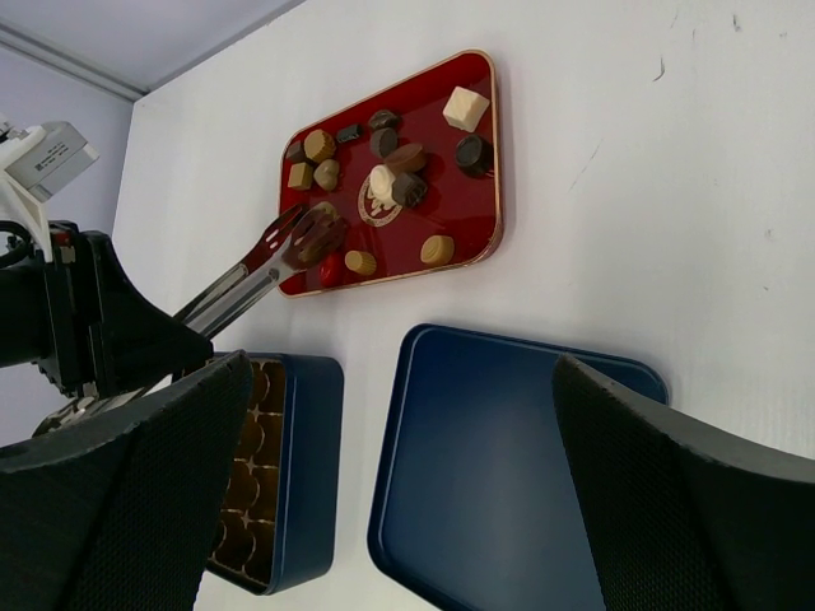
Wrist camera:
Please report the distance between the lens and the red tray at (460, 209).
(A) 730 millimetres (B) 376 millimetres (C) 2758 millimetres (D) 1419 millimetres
B
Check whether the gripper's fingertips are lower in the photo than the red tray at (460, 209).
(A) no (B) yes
B
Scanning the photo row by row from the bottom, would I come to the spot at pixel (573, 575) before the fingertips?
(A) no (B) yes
B
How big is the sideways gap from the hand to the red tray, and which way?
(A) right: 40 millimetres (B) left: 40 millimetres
A
